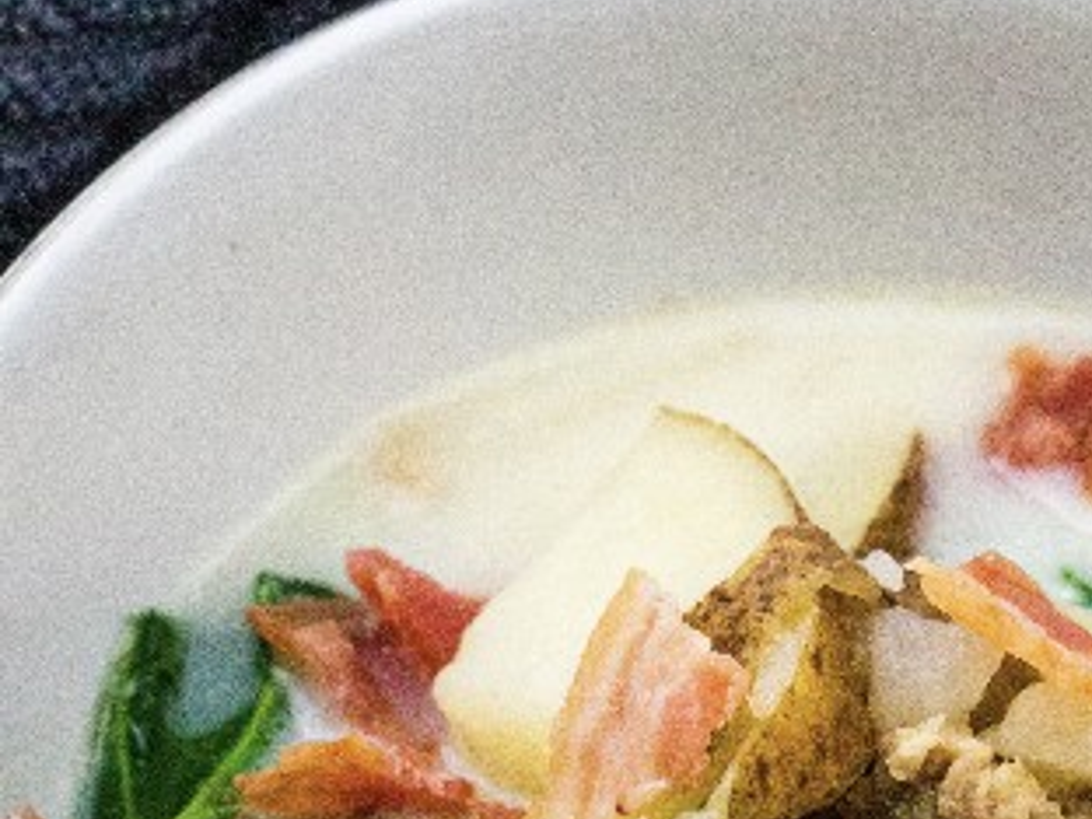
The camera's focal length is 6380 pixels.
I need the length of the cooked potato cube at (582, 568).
3.3 cm.
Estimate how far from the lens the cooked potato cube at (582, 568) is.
51.6 cm.
